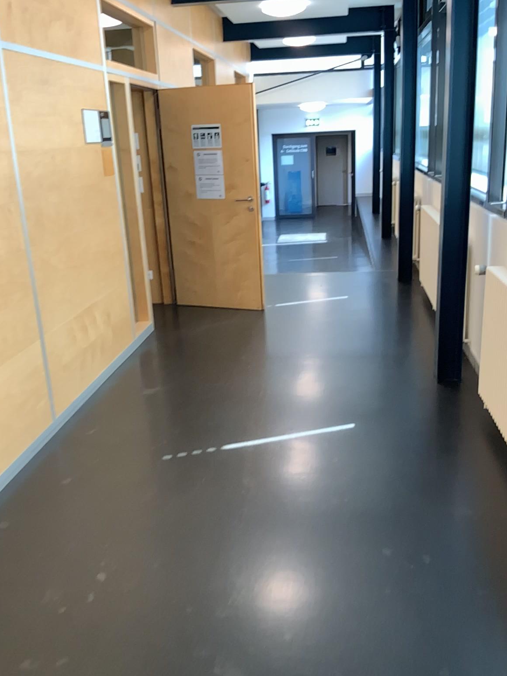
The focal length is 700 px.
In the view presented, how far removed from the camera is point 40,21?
4001 millimetres

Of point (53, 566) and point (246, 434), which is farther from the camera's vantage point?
point (246, 434)

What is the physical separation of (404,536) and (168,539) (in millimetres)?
972

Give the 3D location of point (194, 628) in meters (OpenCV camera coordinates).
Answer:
(-0.20, 0.98, 2.36)

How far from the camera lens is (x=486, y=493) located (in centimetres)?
309

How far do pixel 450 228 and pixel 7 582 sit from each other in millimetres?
3069

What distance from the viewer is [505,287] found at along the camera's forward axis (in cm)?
344

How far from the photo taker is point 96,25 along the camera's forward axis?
489 centimetres

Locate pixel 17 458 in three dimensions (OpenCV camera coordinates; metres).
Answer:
(-1.21, 0.61, 3.61)

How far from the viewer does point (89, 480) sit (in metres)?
3.43

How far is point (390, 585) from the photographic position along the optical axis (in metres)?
2.52

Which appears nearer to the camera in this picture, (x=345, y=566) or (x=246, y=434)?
(x=345, y=566)

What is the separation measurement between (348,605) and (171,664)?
640 mm

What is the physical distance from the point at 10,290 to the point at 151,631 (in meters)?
1.90

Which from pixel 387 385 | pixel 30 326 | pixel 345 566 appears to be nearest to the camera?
pixel 345 566

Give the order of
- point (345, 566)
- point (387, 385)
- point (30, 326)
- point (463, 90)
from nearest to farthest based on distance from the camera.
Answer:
point (345, 566) → point (30, 326) → point (463, 90) → point (387, 385)

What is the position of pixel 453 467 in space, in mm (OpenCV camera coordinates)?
(967, 627, 3348)

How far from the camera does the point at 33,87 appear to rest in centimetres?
386

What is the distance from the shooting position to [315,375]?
469cm

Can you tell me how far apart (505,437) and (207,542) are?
1526 millimetres

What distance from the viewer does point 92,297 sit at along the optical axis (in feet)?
15.5

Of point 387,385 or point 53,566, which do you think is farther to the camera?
point 387,385

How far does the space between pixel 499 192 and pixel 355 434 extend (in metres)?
1.85
